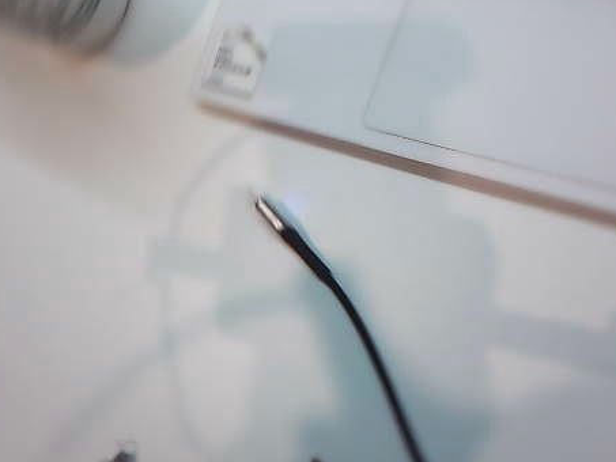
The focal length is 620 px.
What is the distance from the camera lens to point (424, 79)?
0.248 m

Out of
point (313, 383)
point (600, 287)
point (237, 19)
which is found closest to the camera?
point (600, 287)

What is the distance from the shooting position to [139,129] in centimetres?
31.2

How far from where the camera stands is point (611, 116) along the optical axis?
219 millimetres

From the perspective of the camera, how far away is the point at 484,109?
237mm

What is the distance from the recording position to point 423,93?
247mm

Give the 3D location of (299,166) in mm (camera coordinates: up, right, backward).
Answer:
(29, -4, -272)

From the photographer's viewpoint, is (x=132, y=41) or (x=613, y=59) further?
(x=132, y=41)

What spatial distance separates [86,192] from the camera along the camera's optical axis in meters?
0.323

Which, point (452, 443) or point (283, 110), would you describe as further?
point (283, 110)

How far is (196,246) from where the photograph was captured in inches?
11.42

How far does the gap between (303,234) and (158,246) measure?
7.9 cm

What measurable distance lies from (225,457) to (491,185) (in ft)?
0.530

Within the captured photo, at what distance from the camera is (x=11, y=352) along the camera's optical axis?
335 mm

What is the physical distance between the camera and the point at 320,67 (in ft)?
0.876

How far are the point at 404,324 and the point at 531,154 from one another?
0.079 m

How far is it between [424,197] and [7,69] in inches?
10.35

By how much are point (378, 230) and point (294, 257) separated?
39 mm

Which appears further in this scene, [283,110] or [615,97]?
[283,110]

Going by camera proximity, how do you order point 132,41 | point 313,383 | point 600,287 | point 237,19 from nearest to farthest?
point 600,287
point 313,383
point 237,19
point 132,41

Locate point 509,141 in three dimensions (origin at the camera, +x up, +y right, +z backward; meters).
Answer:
(0.033, 0.074, -0.232)

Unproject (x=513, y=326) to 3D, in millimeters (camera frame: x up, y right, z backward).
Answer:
(-34, 74, -229)

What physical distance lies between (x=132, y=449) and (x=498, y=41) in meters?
0.242
